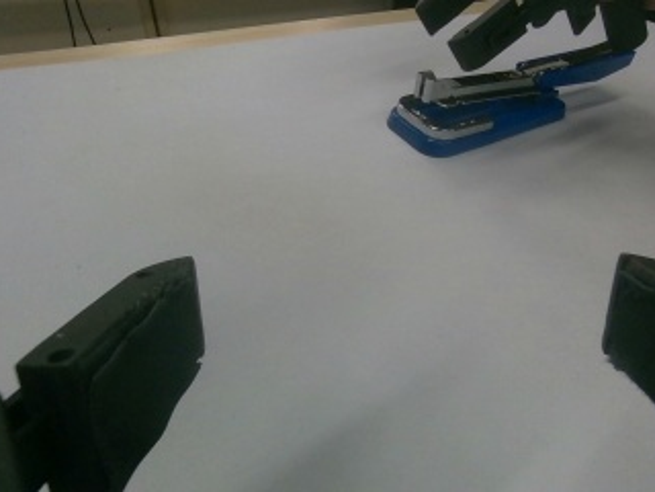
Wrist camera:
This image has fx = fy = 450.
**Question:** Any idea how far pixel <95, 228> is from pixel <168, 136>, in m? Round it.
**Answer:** 0.09 metres

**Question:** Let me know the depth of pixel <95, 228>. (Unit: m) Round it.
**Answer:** 0.22 metres

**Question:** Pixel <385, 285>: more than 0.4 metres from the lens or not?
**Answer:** nope

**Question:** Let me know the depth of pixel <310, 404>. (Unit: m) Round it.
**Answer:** 0.15 metres

